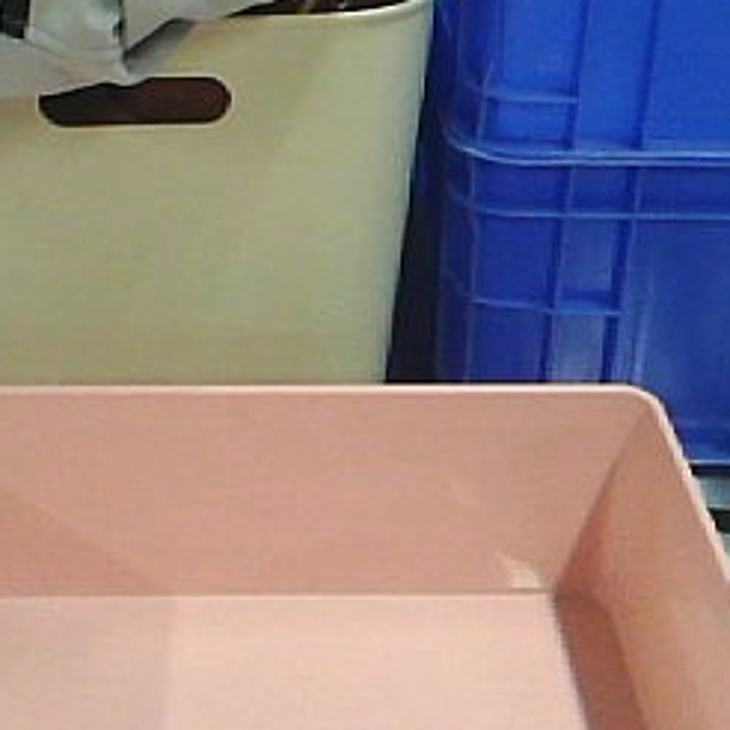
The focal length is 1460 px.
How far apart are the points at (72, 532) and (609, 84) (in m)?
0.29
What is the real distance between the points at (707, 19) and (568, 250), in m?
0.12
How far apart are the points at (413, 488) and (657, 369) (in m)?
0.15
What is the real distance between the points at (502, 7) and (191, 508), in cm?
24.2
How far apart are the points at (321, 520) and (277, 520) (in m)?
0.02
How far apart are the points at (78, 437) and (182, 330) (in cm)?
8.2
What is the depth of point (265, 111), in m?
0.60
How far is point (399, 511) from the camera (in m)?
0.59
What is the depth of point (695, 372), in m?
0.67
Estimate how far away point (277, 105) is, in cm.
59.5
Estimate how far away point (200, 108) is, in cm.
60.2
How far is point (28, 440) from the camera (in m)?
0.58
